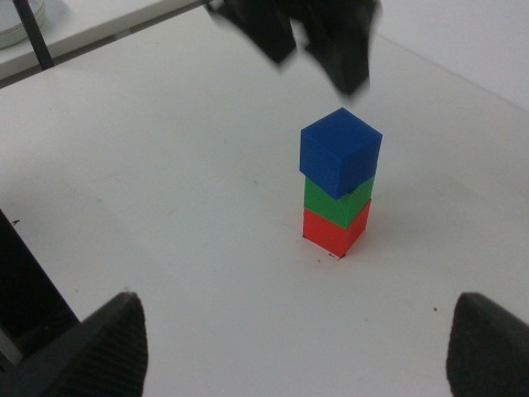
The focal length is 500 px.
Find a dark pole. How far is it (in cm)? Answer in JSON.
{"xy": [27, 21], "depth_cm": 69.5}
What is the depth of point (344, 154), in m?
0.41
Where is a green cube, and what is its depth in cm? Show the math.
Pixel: (341, 210)
Endpoints: (304, 202), (366, 202)
Span in the image = 366 - 304 = 62 px
True span: about 6.0 cm
Distance = focal length * true span / span in the image = 500 * 6.0 / 62 = 48.4 cm
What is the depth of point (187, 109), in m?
0.68
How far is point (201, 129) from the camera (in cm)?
65.2
